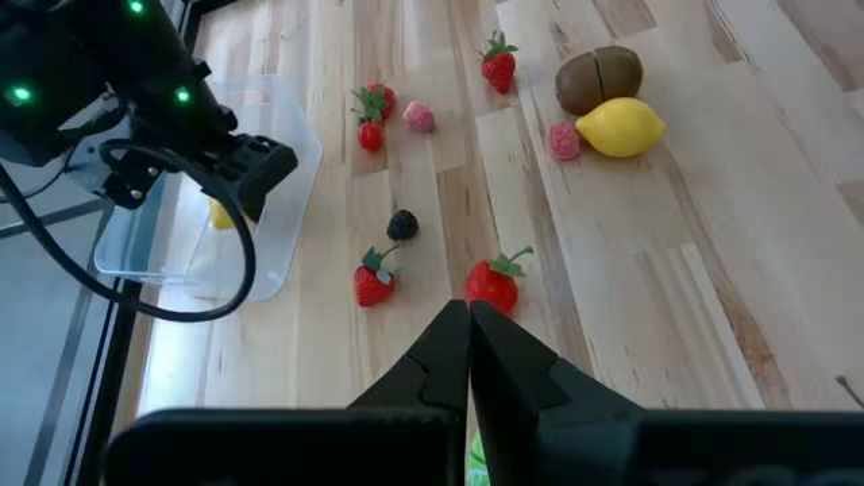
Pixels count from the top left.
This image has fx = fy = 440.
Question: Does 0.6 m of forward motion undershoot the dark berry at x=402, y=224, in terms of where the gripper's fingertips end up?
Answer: no

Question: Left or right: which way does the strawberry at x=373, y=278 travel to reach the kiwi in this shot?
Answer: right

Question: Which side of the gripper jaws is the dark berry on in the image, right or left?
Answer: left

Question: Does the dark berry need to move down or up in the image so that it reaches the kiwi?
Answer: up

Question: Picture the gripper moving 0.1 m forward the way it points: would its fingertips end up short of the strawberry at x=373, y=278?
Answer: yes

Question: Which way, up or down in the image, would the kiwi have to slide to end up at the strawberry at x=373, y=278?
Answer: down

